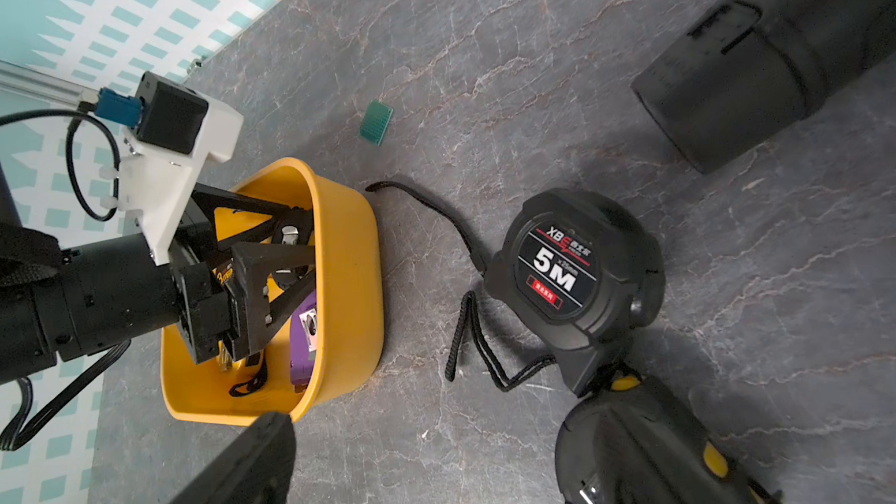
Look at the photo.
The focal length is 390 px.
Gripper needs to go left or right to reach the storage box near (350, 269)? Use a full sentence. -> Relative to the gripper, the storage box near (350, 269) is on the left.
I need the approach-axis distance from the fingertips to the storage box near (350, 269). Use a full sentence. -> Projected onto the approach axis, the distance from the fingertips to the storage box near (350, 269) comes to 15.5 cm.
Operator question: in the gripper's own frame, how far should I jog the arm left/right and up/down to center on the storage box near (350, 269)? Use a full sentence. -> The alignment correction needed for the storage box near (350, 269) in the gripper's frame is 6.4 cm to the left and 5.5 cm down.
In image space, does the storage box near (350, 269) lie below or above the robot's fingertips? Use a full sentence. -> The storage box near (350, 269) appears above the robot's fingertips in the picture.
